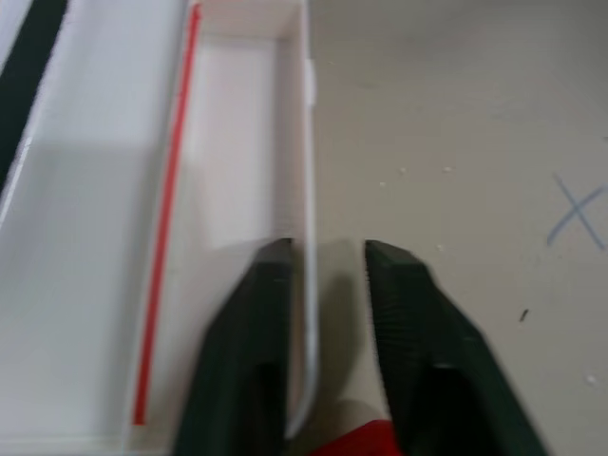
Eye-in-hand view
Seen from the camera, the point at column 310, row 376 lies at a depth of 3.5 inches.
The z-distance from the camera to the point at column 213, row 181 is 4.7 inches.
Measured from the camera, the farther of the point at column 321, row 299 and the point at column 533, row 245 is the point at column 533, row 245.
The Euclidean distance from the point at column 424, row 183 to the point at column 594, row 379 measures 2.9 inches.
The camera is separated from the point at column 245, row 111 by 5.2 inches.
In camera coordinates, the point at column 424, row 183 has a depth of 4.7 inches.
